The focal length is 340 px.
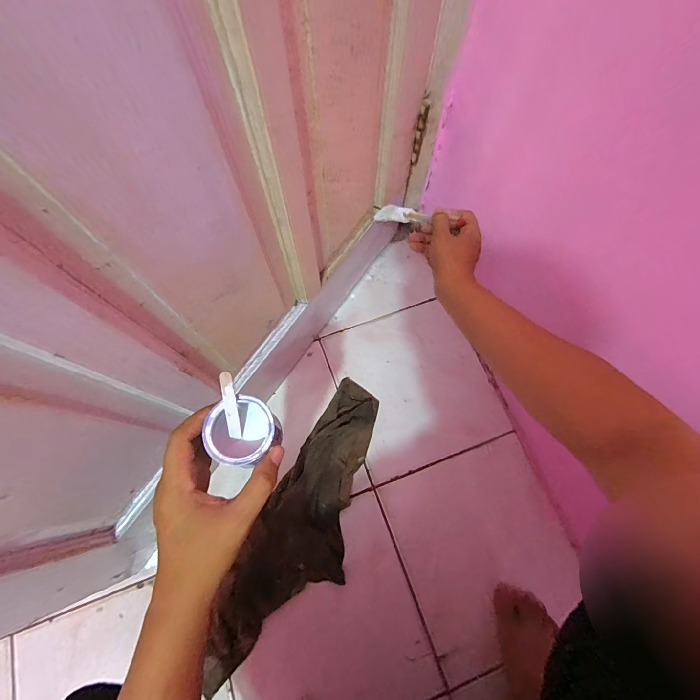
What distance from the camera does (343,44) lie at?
11.86 inches

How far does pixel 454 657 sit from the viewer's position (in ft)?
1.702

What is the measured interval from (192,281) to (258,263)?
0.090 metres

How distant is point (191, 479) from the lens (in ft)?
0.848

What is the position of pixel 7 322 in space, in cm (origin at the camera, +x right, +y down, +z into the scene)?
(-18.5, -1.5, 18.3)

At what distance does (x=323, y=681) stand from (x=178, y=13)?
744mm

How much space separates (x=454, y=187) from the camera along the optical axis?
58.3cm

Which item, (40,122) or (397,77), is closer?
(40,122)

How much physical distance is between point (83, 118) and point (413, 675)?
73.6cm

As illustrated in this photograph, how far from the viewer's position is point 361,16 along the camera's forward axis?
0.300 metres

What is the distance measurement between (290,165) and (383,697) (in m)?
0.720

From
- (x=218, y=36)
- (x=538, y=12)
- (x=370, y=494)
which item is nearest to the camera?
(x=218, y=36)

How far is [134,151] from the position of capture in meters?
0.198

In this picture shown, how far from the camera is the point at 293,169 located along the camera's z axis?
326 mm

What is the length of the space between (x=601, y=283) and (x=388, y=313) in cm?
39.7

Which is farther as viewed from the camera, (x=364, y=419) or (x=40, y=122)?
(x=364, y=419)

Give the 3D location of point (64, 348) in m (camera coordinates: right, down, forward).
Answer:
(-0.187, -0.001, 0.222)

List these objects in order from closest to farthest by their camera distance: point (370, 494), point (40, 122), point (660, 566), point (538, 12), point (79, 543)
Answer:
point (40, 122)
point (660, 566)
point (538, 12)
point (79, 543)
point (370, 494)

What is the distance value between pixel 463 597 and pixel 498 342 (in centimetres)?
42.8

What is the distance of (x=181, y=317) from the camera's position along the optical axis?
315 mm

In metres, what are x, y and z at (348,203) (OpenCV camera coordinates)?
(-0.002, -0.211, 0.490)

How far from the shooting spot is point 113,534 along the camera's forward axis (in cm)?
43.1

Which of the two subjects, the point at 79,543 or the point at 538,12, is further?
the point at 79,543
